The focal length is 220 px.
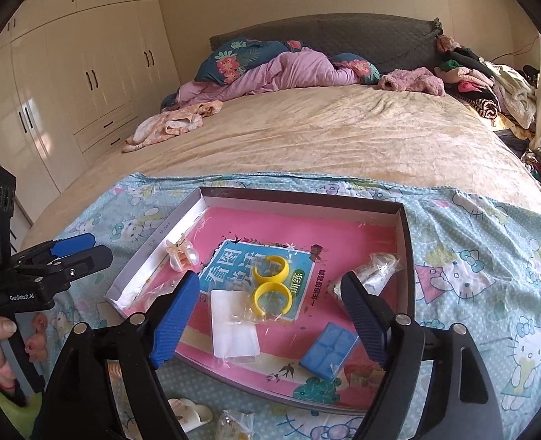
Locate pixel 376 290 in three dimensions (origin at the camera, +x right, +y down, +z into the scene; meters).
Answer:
(0.094, 0.063, 0.172)

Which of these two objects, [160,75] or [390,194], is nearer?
[390,194]

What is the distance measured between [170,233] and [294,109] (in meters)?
0.674

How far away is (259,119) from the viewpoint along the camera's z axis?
0.716 m

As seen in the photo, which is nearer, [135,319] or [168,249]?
[135,319]

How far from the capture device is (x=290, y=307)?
0.198 m

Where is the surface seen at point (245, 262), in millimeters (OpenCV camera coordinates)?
(-28, 49, 249)

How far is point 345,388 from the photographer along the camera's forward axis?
0.131 metres

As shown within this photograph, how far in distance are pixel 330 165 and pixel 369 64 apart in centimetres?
115.7

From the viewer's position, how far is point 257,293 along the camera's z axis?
197mm

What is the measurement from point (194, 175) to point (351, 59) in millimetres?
1245

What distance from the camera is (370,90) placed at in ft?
3.064

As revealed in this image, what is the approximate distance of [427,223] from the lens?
23.9 cm

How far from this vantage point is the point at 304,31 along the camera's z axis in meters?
1.325

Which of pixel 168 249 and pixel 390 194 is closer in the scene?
pixel 168 249

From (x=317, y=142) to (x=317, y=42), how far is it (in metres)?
1.568

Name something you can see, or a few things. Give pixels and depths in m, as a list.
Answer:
- shallow box (407, 240): 0.192 m
- blue case (329, 351): 0.139 m
- pearl hair clip (183, 256): 0.248 m
- frosted flat packet (234, 326): 0.176 m
- crinkled bag (374, 271): 0.179 m

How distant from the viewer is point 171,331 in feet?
0.259
